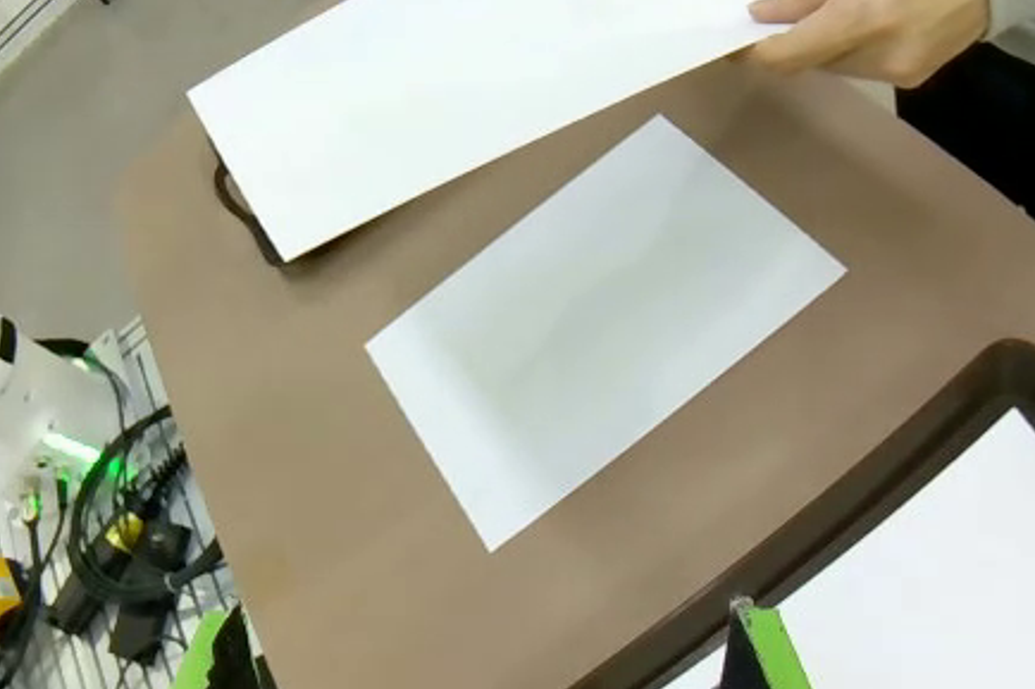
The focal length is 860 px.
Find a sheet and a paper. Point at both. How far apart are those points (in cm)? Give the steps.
Sheet: at (998, 623), depth ≈ 38.8 cm
Paper: at (595, 318), depth ≈ 59.0 cm
Gap across the image ≈ 26.2 cm
Depth gap = 59.0 - 38.8 = 20.2 cm
Distance = √(gap across the image² + depth gap²) = √(26.2² + 20.2²) = 33.1 cm
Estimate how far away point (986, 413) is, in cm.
43.9
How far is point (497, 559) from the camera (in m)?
0.54
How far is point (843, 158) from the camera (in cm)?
56.2
